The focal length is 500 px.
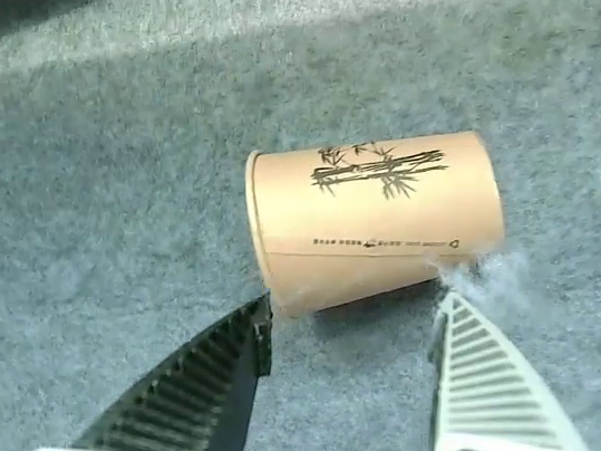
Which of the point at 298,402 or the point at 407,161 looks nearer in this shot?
the point at 407,161

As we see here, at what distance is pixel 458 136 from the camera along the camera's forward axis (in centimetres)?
19.1

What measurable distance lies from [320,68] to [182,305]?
0.455 ft

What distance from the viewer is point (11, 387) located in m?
0.297

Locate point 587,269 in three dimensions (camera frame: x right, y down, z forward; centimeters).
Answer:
(11.9, 1.8, 21.0)

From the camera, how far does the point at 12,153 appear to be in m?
0.292

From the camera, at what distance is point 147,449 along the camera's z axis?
0.081m

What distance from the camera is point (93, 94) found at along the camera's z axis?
275mm

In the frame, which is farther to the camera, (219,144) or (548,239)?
(219,144)

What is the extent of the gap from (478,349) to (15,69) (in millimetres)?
296

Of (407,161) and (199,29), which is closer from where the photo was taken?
(407,161)

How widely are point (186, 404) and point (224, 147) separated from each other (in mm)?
178

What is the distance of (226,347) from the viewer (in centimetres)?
11.2

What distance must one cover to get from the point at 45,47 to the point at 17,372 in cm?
18.7

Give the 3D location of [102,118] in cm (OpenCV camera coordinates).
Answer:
(-10.7, -5.8, 27.4)

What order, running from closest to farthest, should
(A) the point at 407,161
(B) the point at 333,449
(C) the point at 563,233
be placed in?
1. (A) the point at 407,161
2. (C) the point at 563,233
3. (B) the point at 333,449

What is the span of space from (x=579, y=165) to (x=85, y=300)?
254 mm

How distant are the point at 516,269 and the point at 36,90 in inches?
10.58

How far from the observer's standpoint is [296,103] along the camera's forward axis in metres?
0.244

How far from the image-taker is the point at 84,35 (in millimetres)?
276

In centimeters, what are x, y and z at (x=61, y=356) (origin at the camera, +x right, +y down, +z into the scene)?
(-13.6, 7.5, 28.6)

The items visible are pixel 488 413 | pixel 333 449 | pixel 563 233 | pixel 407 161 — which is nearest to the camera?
pixel 488 413

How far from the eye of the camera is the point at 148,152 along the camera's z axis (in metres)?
0.267
